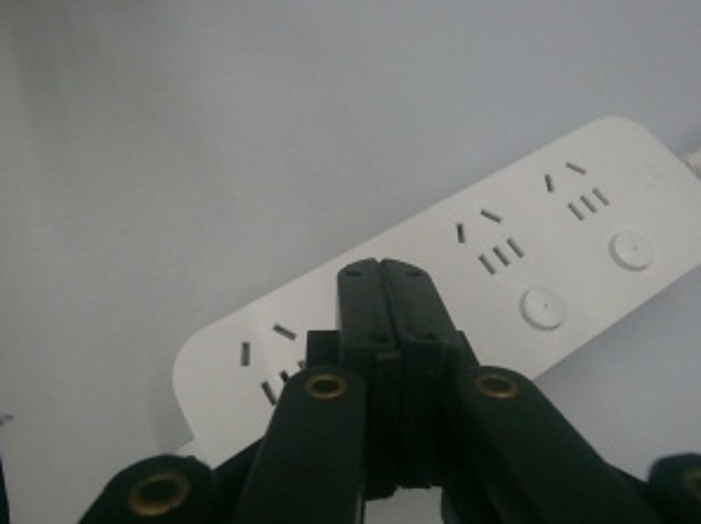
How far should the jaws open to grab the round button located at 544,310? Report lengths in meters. 0.014 meters
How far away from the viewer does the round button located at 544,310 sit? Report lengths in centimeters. 16.8 centimeters
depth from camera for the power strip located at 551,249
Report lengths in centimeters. 17.8 centimeters
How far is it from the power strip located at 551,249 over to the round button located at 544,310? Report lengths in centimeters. 2.4 centimeters
